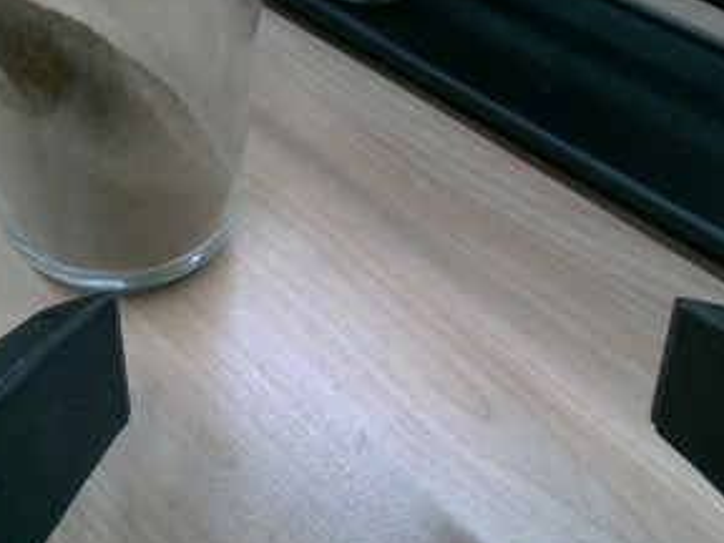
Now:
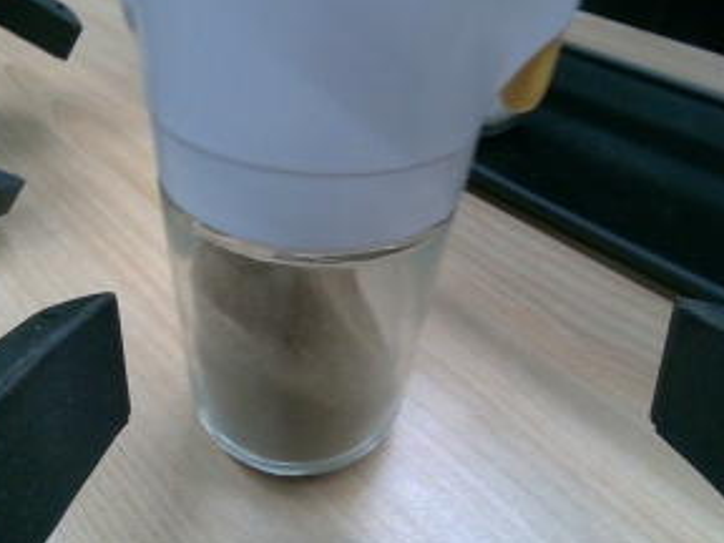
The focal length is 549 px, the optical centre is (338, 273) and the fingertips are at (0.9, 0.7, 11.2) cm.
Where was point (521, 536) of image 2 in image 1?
[359, 367]
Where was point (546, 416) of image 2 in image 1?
[393, 256]
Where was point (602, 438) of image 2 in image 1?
[447, 279]
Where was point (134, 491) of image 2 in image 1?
out of view
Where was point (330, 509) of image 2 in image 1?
[149, 328]
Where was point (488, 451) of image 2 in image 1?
[328, 283]
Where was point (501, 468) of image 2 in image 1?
[339, 299]
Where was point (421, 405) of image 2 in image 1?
[263, 239]
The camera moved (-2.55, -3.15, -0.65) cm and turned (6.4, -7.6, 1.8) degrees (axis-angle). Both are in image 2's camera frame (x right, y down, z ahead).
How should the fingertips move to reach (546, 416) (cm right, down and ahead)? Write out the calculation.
Match in image 1: (393, 256)
Lens distortion: small
With the camera's turn undone = (393, 256) rotated by (-6.4, 7.6, -1.8) degrees = (469, 315)
Disparity in y = 315 − 416 = -101 px
Pixels from centre = 315 − 273 = 42 px
Depth = (focal length × move down − pixels from centre × move ahead) ÷ disparity = (549 × (-3.15) − 42 × (-0.65)) ÷ (-101) = (-1729.35 − (-27.3)) ÷ (-101) = -1702.05 ÷ (-101) = 16.9 cm
Right of the camera = (x − centre x) × depth ÷ focal length = (546 − 338) × 16.9 ÷ 549 = 6.4 cm
Down from the camera = (y − centre y) × depth ÷ focal length = (416 − 273) × 16.9 ÷ 549 = 4.4 cm
From the fingertips = (right, down, depth) − fingertips = (6.4, 4.4, 16.9) − (0.9, 0.7, 11.2) = (5.5, 3.7, 5.7) cm
Between the fingers? no
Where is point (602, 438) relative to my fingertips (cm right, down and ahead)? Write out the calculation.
Match in image 1: (447, 279)
Lens distortion: small
With the camera's turn undone = (447, 279) rotated by (-6.4, 7.6, -1.8) degrees = (528, 337)
Disparity in y = 337 − 438 = -101 px
Pixels from centre = 337 − 273 = 64 px
Depth = (focal length × move down − pixels from centre × move ahead) ÷ disparity = (549 × (-3.15) − 64 × (-0.65)) ÷ (-101) = (-1729.35 − (-41.6)) ÷ (-101) = -1687.75 ÷ (-101) = 16.7 cm
Right of the camera = (x − centre x) × depth ÷ focal length = (602 − 338) × 16.7 ÷ 549 = 8.0 cm
Down from the camera = (y − centre y) × depth ÷ focal length = (438 − 273) × 16.7 ÷ 549 = 5.0 cm
From the fingertips = (right, down, depth) − fingertips = (8.0, 5.0, 16.7) − (0.9, 0.7, 11.2) = (7.1, 4.3, 5.5) cm
Between the fingers? no
